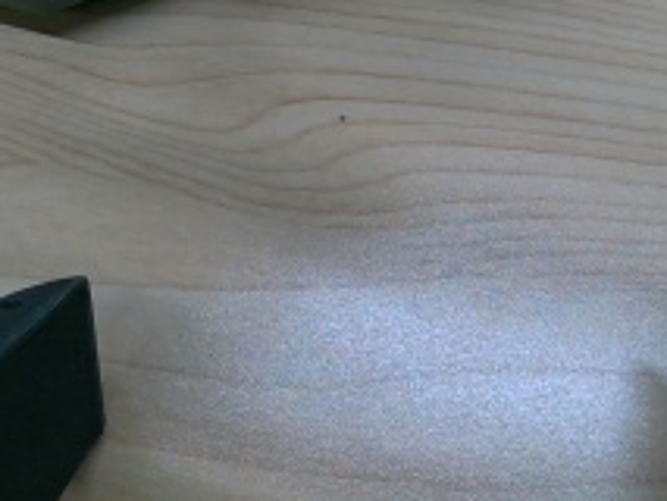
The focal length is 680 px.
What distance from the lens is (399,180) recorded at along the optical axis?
0.526 feet

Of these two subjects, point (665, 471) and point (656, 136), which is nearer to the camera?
point (665, 471)

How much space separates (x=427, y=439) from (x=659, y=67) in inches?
4.82

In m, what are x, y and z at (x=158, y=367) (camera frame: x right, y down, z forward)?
(-0.034, 0.023, 0.133)

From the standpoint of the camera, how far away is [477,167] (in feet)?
0.534

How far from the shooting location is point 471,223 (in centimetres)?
15.4

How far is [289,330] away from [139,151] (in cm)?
6.0

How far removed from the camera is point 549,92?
0.177 m

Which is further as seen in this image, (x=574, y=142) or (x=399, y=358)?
(x=574, y=142)

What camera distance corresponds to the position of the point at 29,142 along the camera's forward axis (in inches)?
6.46

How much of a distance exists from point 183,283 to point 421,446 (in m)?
0.059

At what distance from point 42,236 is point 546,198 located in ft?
0.374

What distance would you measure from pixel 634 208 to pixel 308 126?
79 millimetres

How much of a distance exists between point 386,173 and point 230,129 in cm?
4.0

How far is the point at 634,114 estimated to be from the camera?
6.82 inches

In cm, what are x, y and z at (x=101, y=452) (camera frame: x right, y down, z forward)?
(-4.2, 3.6, 12.2)

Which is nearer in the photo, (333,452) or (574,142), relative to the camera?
(333,452)

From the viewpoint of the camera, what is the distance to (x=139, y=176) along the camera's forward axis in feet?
0.522

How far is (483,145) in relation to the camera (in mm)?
166

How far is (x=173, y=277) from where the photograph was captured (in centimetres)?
14.4

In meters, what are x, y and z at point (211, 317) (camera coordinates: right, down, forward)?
(-0.025, 0.014, 0.140)
